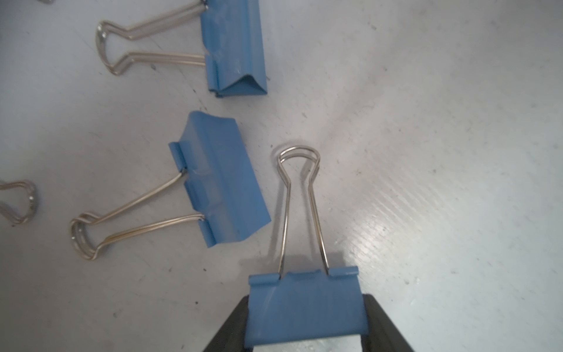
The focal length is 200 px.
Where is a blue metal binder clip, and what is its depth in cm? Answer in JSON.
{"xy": [231, 28], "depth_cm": 8.2}
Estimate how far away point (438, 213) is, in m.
0.098
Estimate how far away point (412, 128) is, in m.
0.095
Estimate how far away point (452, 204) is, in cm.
9.8
